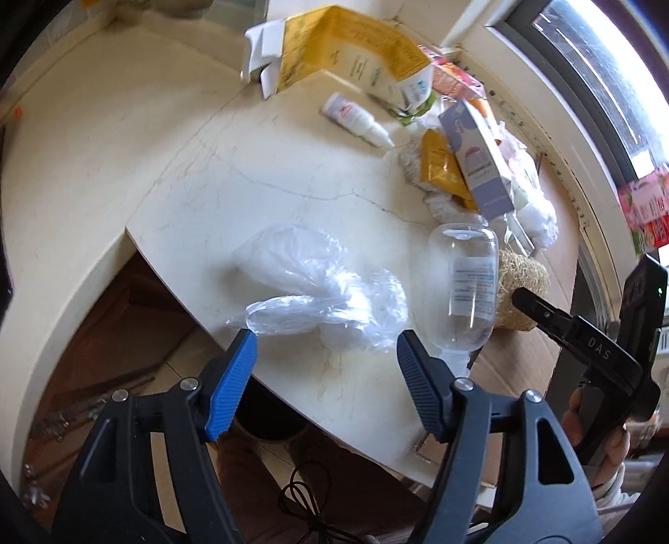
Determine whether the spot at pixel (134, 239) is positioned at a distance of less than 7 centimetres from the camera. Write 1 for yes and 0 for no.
0
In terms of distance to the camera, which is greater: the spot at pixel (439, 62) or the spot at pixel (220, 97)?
the spot at pixel (439, 62)
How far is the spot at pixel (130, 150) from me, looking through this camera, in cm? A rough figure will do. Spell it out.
sixteen centimetres
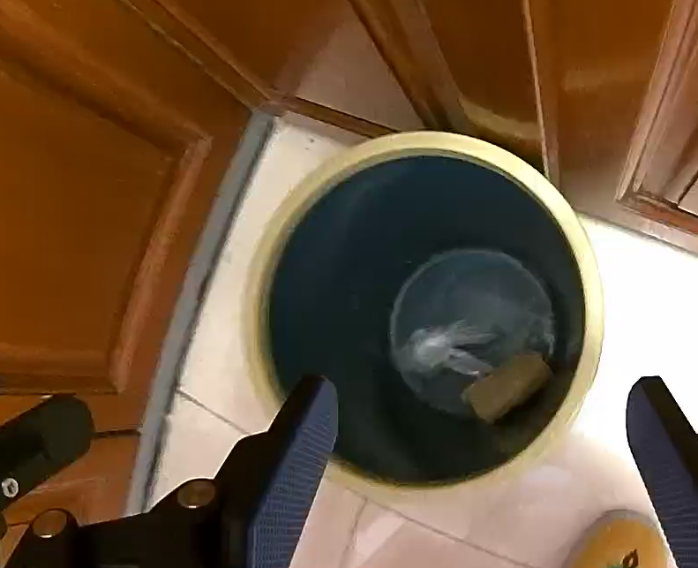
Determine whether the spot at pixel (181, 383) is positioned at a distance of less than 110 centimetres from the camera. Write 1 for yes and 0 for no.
1
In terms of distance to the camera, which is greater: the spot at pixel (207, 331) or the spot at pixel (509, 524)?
the spot at pixel (207, 331)
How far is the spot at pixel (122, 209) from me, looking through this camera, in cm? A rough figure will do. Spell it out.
fifty-eight centimetres
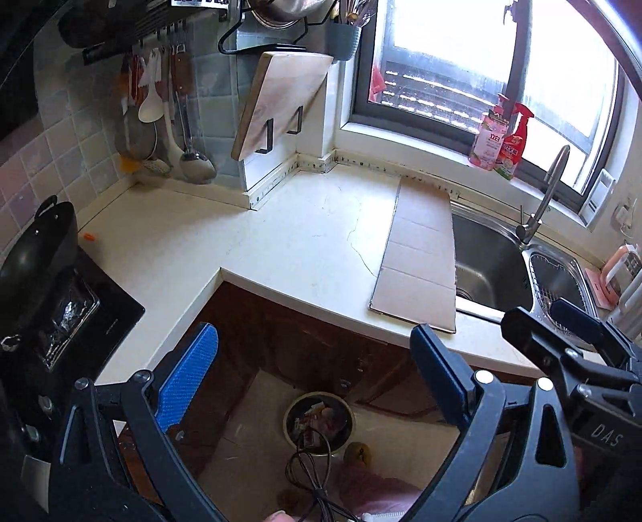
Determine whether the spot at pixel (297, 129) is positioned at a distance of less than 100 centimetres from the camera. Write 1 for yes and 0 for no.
1
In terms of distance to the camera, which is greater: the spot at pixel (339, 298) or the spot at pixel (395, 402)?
the spot at pixel (395, 402)
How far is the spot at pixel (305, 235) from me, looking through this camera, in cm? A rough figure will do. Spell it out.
fifty-eight centimetres
